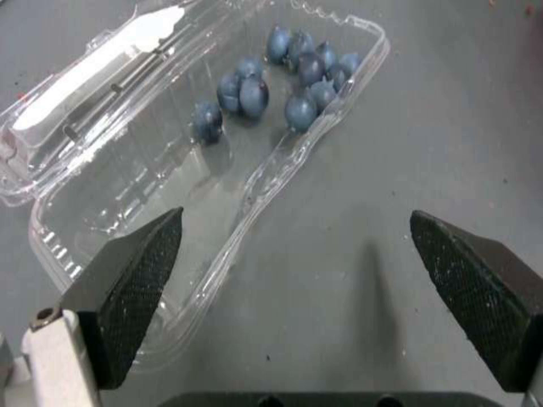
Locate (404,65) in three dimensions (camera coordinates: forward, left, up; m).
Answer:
(0.213, -0.103, 0.083)

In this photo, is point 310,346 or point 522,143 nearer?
point 310,346

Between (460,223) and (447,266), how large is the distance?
0.066 meters

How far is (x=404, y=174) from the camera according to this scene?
0.163 meters

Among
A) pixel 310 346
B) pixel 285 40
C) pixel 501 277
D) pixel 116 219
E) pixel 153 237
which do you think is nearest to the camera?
pixel 501 277

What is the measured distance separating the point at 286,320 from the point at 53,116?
20.0cm

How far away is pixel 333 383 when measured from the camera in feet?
0.374

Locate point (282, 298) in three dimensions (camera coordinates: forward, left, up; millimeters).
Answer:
(131, -5, -33)

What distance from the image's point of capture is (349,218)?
15.1 cm

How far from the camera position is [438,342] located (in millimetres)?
120

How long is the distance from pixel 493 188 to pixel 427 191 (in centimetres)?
3.8

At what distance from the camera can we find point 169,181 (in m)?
0.166

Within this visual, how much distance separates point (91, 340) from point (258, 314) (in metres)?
0.072

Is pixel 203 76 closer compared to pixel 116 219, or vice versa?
pixel 116 219

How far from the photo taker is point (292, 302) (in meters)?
0.130

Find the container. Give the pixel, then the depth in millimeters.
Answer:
(227, 170), 168 millimeters

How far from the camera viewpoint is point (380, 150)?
173 mm

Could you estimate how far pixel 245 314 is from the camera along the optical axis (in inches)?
5.05
